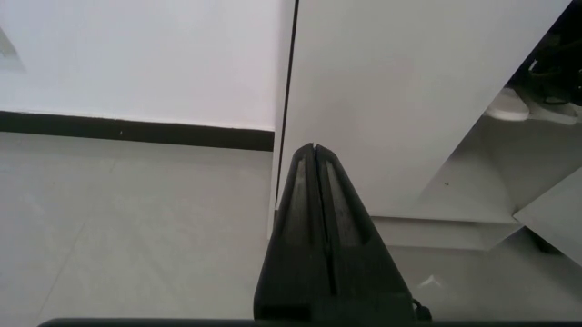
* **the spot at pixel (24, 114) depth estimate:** 27.9 in
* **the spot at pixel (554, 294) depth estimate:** 25.5 in
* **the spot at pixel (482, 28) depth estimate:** 11.5 in
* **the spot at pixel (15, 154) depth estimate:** 28.1 in
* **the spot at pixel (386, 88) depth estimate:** 13.6 in
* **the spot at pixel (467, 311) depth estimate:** 23.9 in
